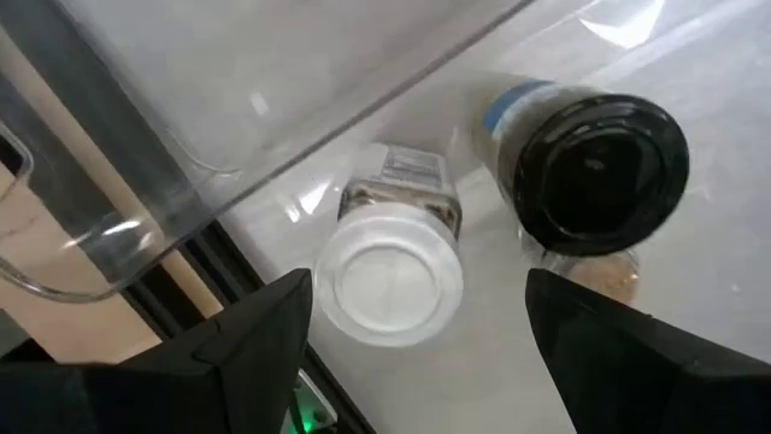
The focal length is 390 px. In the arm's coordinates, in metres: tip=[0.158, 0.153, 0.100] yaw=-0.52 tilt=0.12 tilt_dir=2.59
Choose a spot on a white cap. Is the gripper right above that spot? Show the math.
White cap: at (387, 271)
Where the gripper would land: (424, 288)
Error right in the image ≈ -0.010 m
Error up in the image ≈ 0.008 m
Image right, in the arm's axes = (cos(yaw), sin(yaw)) = (cos(-0.52), sin(-0.52)) = (0.868, -0.497)
Image up, in the arm's axes = (-sin(yaw), cos(yaw)) = (0.497, 0.868)
Move = error right · image right + error up · image up = -0.010 · (0.868, -0.497) + 0.008 · (0.497, 0.868) = (-0.005, 0.012) m
New position = tip + move = (0.158, 0.153) + (-0.005, 0.012) = (0.153, 0.165) m
Distance to move = √((-0.005)² + 0.012²) = 0.013 m
Lined up (within 0.02 m)? 0.013 < 0.02, so yes
